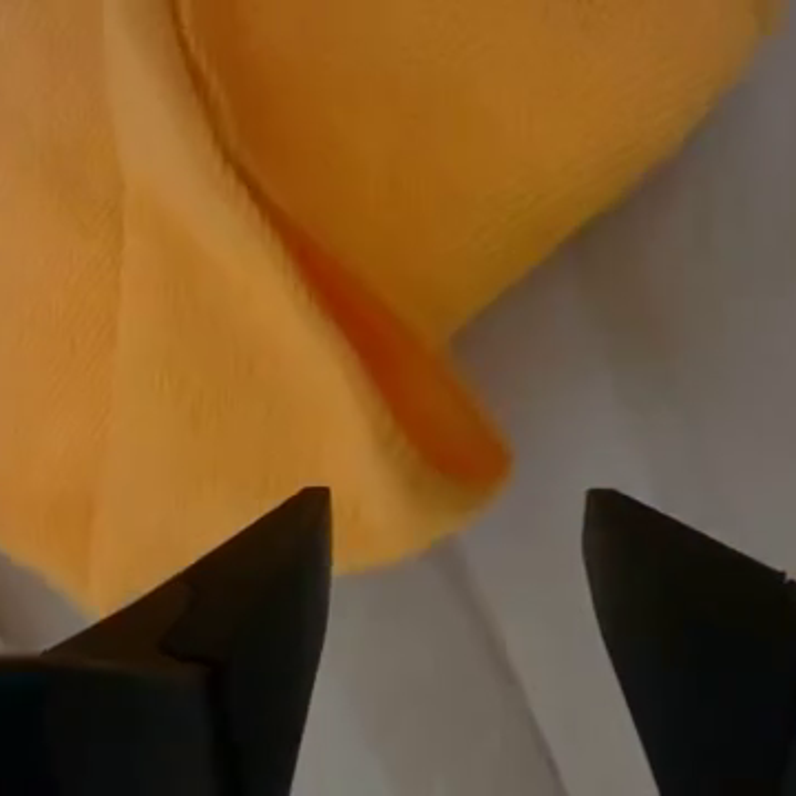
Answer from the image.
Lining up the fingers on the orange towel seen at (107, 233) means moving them 0.072 m left and 0.038 m up.
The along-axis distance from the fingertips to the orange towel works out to 0.055 m.
